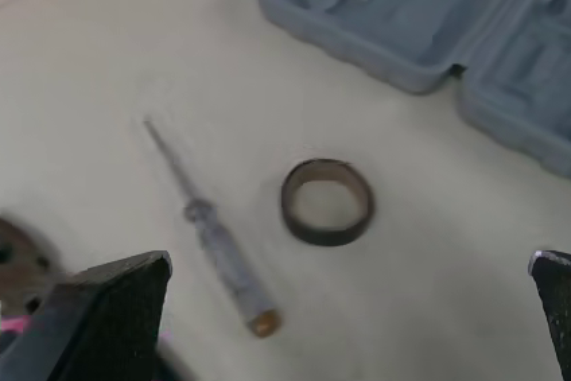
1. how wide the black tape roll at (337, 171) is? (Unit: m) Round it. Tell me briefly.
Somewhere near 0.04 m.
2. How far is the black tape roll at (337, 171) from me, looking through this camera? (Unit: m) Round it. Tell me briefly.
Around 0.25 m.
3. What's the as-the-crow-flies distance from the screwdriver at (259, 313) to the pliers at (14, 269)? (Unit: m) Round it. Tell me briefly.
Around 0.10 m, point to point.
